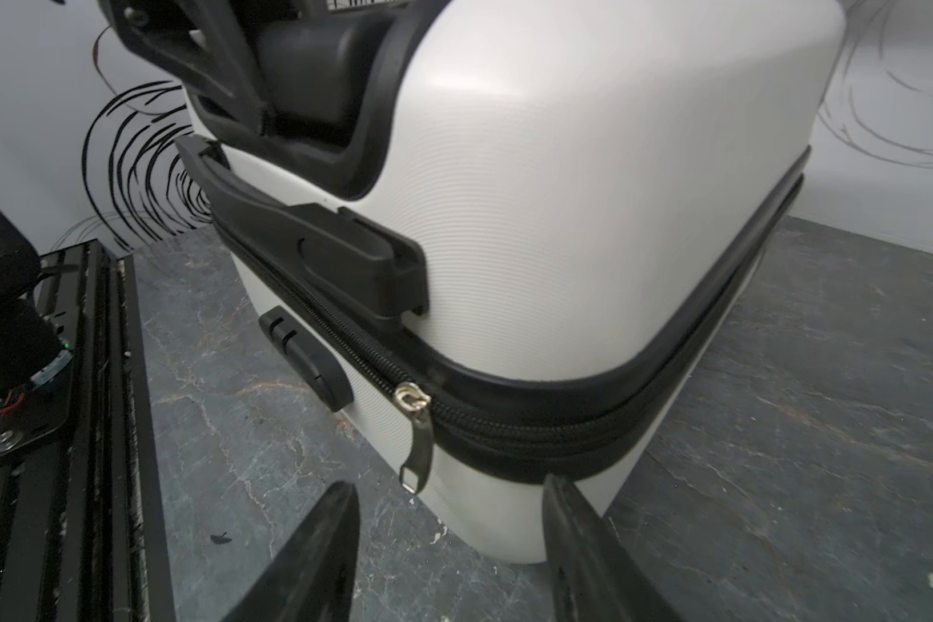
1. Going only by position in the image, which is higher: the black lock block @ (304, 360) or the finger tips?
The black lock block @ (304, 360).
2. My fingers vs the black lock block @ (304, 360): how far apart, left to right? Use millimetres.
Left 74 millimetres.
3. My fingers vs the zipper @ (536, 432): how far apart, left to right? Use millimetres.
Right 25 millimetres.
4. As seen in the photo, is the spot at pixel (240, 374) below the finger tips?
No.
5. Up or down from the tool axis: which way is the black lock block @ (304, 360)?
Down.
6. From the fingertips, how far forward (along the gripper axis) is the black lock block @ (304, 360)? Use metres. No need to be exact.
0.09 metres.
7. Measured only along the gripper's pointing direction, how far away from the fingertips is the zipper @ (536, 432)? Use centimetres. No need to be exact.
2 centimetres.
